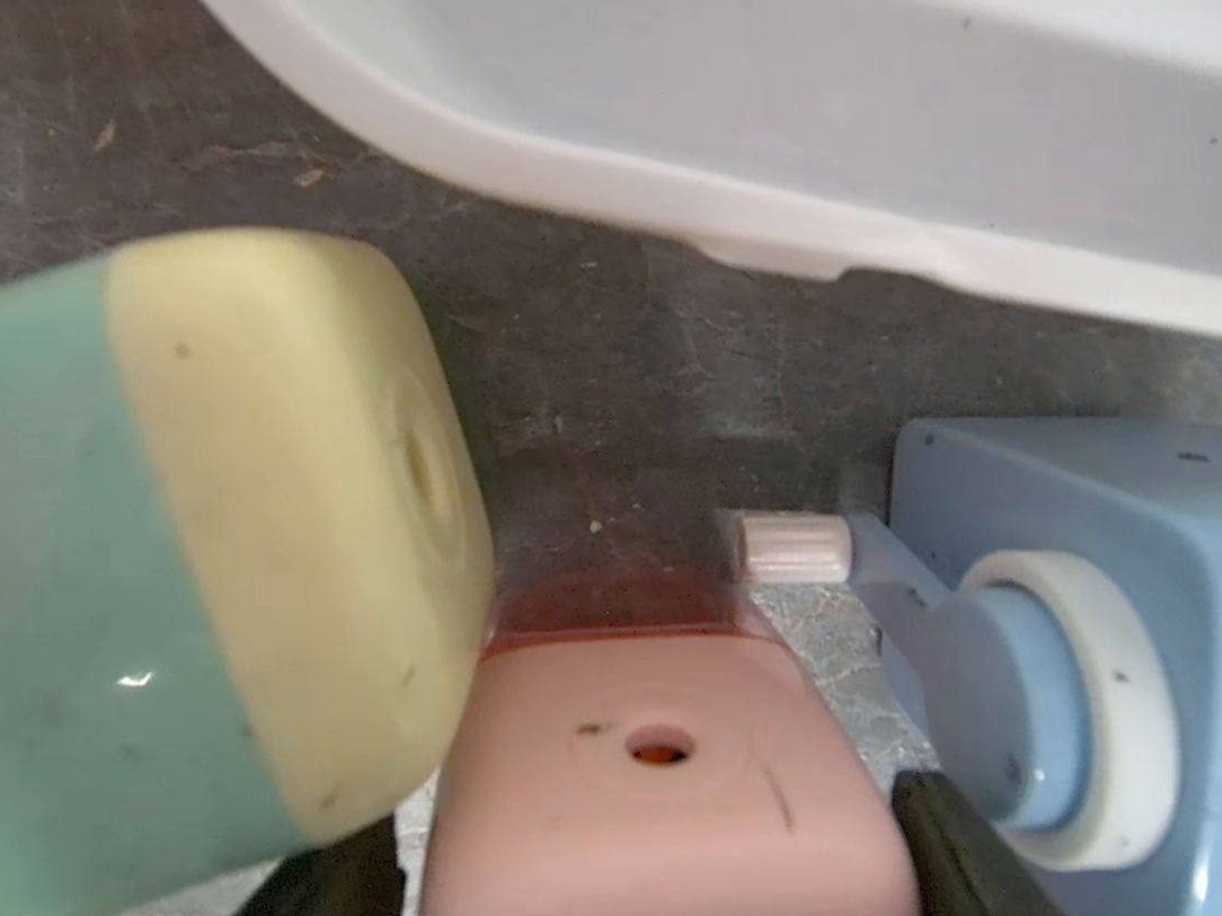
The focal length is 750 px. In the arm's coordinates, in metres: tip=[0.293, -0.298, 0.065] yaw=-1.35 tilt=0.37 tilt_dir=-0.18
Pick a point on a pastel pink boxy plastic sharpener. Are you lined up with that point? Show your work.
Pastel pink boxy plastic sharpener: at (654, 912)
Spot straight below the gripper: (634, 824)
Gap right in the picture: about -0.001 m
Gap up in the picture: about 0.008 m (measured parallel to the ground, though from here the point appears below the landing spot)
Picture right, in the arm's axes = (cos(yaw), sin(yaw)) = (cos(-1.35), sin(-1.35)) = (0.219, -0.976)
Picture up, in the arm's axes = (-sin(yaw), cos(yaw)) = (0.976, 0.219)
Move = gap right * picture right + gap up * picture up = -0.001 * (0.219, -0.976) + 0.008 * (0.976, 0.219) = (0.008, 0.003) m
New position = tip + move = (0.293, -0.298) + (0.008, 0.003) = (0.301, -0.295) m
Distance to move = sqrt(0.008^2 + 0.003^2) = 0.009 m
Lined up (within 0.02 m)? 0.009 < 0.02, so yes
